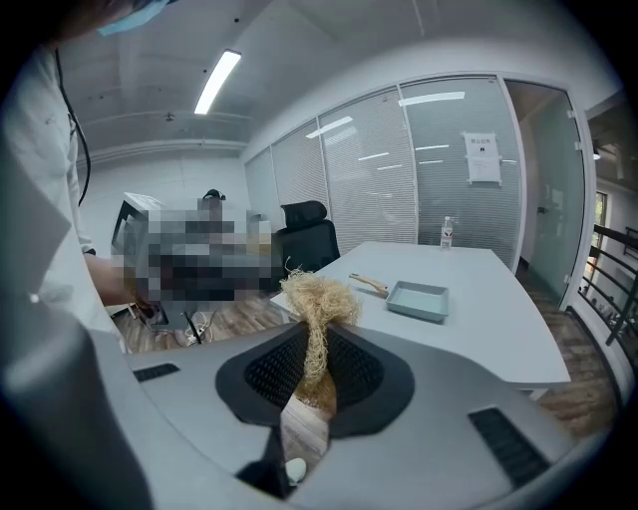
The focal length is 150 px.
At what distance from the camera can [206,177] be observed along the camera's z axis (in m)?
2.202

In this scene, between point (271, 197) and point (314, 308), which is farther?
point (271, 197)

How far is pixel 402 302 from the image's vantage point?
1.340 feet

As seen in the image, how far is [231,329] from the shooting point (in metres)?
1.300

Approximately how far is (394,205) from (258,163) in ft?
7.629

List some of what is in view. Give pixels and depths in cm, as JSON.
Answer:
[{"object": "scrubber", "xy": [315, 305], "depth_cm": 11.3}, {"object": "pan", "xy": [418, 298], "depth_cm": 41.2}]

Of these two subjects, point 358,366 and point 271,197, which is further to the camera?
point 271,197

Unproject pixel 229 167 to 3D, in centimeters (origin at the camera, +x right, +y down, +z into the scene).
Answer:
(-181.4, -169.5, 246.8)

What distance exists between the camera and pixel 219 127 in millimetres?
1963

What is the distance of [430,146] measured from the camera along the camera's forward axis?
961mm

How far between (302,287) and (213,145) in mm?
3337

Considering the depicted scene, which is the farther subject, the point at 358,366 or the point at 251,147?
the point at 251,147

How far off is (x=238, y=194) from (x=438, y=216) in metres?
3.188

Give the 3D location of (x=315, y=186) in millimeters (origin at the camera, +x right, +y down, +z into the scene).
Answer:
(-79, -826, 1766)

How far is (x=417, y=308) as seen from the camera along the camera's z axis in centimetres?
34.0

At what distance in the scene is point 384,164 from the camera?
49.26 inches

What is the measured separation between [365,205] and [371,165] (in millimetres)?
405

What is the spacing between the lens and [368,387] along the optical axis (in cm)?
5.7
